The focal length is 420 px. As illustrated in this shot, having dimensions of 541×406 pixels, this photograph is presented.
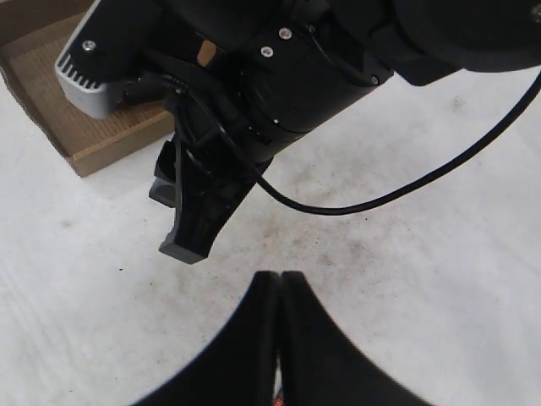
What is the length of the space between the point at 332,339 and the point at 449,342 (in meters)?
0.34

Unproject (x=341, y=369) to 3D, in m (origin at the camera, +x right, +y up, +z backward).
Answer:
(0.012, -0.031, -0.070)

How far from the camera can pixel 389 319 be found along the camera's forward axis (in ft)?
1.19

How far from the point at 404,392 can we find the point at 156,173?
0.663ft

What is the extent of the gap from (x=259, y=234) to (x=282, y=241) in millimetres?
21

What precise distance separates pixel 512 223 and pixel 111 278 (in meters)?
0.38

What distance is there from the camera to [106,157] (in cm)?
33.0

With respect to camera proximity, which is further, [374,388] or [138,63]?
[138,63]

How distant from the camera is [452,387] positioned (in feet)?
1.16

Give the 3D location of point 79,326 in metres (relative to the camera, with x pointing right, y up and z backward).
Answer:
(-0.139, -0.102, -0.304)

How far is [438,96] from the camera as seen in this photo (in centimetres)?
46.4

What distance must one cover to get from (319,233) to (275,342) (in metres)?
0.29

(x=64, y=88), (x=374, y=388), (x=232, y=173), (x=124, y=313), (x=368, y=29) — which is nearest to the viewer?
(x=374, y=388)

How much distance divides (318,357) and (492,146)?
454 millimetres

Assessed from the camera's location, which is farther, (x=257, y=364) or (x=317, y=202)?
(x=317, y=202)

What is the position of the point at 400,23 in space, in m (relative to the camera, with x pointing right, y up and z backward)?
(0.043, 0.054, -0.140)

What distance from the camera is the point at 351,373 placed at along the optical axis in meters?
0.07

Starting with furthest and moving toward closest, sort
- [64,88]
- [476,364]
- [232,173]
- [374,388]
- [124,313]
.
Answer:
1. [476,364]
2. [124,313]
3. [232,173]
4. [64,88]
5. [374,388]

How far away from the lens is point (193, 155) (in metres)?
0.22

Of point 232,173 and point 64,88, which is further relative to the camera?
point 232,173

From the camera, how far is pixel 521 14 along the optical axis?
121 millimetres

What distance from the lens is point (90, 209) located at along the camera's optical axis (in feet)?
1.09

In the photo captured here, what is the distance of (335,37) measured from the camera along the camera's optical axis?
16.7 centimetres
